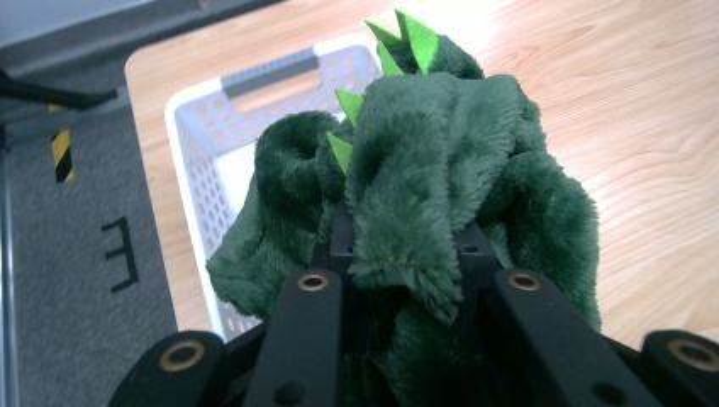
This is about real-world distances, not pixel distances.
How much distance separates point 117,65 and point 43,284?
2.356 ft

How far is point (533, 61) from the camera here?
37.8 centimetres

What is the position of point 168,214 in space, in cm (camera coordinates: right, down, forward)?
(-17.0, 1.0, 32.7)

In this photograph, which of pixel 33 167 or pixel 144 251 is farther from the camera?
pixel 33 167

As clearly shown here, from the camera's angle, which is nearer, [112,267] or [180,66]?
[180,66]

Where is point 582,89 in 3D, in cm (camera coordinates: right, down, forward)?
(22.0, -11.4, 36.1)

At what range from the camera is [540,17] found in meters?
0.402

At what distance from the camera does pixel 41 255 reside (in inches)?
38.04

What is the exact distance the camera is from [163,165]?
0.348 meters

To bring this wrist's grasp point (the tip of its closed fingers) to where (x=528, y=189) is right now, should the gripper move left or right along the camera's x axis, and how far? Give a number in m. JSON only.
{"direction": "right", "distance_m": 0.033}

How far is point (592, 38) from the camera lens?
0.387m

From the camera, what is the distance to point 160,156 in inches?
13.85

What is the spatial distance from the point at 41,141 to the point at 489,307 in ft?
4.742

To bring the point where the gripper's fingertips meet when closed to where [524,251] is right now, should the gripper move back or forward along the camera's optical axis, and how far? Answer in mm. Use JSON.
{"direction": "back", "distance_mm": 18}

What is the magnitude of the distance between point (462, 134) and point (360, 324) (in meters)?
0.052

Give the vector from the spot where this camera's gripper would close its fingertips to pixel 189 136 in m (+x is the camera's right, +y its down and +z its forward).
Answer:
(-0.147, -0.062, 0.182)

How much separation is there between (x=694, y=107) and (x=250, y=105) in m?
0.412

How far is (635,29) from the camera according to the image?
390 millimetres

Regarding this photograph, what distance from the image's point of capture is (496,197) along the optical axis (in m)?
0.096

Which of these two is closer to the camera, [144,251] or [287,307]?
[287,307]

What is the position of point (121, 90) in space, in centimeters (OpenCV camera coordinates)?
(-76.1, -36.1, 116.4)

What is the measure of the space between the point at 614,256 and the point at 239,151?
33.5 cm

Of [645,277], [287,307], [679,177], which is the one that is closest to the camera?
[287,307]

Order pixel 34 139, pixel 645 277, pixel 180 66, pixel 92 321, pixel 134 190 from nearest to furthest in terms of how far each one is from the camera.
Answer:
pixel 645 277 < pixel 180 66 < pixel 92 321 < pixel 134 190 < pixel 34 139

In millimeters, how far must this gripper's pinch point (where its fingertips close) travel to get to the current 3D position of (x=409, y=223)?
36

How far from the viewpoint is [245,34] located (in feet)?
1.347

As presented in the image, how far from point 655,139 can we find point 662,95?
0.178 feet
